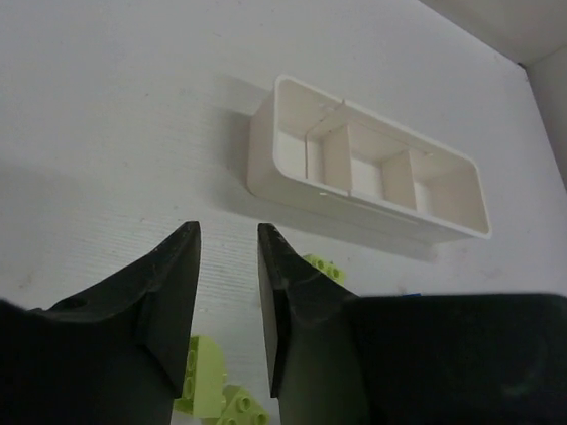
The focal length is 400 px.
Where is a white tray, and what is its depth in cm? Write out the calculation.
Position in the image: (326, 156)
Opposite edges: (357, 223), (387, 120)
Span in the image = √((387 − 357)² + (223 − 120)²) = 107 px
True span ≈ 10.5 cm
Distance = focal length × true span / span in the image = 400 × 10.5 / 107 = 39.3 cm
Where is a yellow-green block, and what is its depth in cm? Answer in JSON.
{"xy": [203, 399], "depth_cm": 23.9}
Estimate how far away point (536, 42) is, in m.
0.786
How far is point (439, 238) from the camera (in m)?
0.421
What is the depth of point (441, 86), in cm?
59.7
